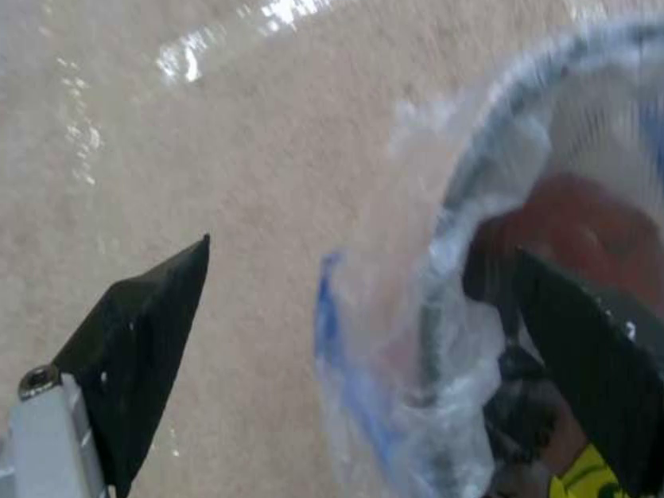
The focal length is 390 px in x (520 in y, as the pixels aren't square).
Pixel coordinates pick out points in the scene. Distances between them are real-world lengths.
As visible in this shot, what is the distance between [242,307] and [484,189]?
30.7 centimetres

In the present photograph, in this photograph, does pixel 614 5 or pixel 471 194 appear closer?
pixel 471 194

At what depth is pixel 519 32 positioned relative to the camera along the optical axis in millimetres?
466

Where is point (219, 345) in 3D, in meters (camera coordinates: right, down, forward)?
(-0.119, 0.077, 0.413)

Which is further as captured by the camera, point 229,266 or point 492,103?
point 229,266

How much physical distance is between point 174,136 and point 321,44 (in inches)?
7.58

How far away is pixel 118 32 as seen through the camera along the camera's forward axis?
475 mm

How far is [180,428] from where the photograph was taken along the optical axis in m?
0.40

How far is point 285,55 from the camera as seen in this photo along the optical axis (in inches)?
18.40

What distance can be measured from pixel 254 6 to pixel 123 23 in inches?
6.35

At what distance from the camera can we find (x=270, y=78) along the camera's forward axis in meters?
0.46

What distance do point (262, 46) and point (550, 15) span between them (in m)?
0.35

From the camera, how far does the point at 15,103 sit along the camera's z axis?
46.0 cm

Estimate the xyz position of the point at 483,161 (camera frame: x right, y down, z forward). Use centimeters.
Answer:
(6.4, -2.7, 16.2)

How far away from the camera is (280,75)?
1.522 ft

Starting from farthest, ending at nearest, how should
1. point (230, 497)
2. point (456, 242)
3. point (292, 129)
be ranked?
point (292, 129) → point (230, 497) → point (456, 242)

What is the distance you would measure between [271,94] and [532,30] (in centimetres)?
31.8

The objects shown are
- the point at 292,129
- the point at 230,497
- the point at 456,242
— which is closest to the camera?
the point at 456,242

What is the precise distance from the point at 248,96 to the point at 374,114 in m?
0.15

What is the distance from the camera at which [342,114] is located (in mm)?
455

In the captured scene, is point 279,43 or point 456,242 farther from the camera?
point 279,43

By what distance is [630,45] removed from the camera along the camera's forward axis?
0.575ft

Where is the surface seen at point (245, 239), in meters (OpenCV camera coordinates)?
(-0.096, -0.008, 0.433)
